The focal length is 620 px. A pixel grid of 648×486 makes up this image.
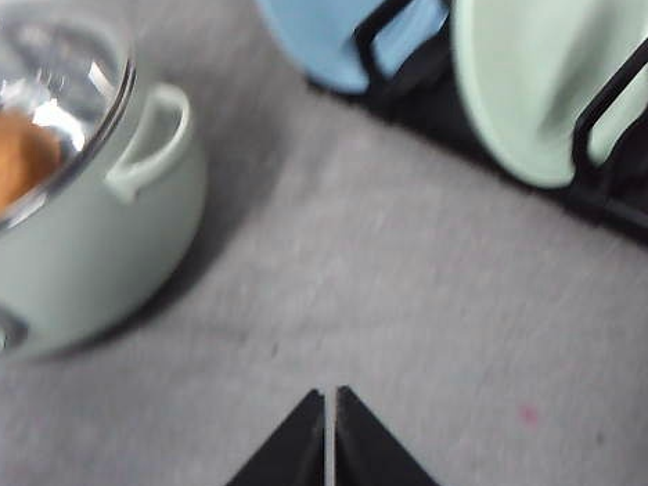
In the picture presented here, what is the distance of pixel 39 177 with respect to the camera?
0.431 meters

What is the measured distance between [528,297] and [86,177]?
27.1cm

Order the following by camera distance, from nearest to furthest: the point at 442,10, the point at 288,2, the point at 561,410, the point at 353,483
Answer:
the point at 353,483
the point at 561,410
the point at 288,2
the point at 442,10

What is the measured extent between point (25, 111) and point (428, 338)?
1.181 feet

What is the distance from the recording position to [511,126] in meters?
0.372

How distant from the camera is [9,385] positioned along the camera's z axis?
433 mm

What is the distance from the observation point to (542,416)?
349mm

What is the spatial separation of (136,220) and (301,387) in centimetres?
14.3

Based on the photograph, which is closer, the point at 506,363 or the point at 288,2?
the point at 506,363

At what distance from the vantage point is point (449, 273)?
411mm

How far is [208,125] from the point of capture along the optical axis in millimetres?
540

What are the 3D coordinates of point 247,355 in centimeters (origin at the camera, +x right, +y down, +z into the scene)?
(-5.0, 7.3, 40.6)

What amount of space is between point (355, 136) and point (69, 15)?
221 mm

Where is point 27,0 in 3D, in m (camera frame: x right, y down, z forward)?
(-0.210, -0.171, 0.451)

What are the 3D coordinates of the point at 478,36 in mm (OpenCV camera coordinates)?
(82, -110, 337)

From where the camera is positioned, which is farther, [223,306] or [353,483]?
[223,306]

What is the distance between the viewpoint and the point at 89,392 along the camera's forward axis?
1.363 ft

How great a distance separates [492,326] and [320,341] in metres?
0.108

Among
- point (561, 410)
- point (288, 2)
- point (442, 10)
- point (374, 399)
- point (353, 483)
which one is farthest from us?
point (442, 10)

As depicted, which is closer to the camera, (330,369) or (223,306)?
(330,369)

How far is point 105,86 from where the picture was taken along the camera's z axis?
46.9 cm

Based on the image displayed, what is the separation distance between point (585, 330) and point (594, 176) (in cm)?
9.7

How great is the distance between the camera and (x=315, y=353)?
0.397 metres
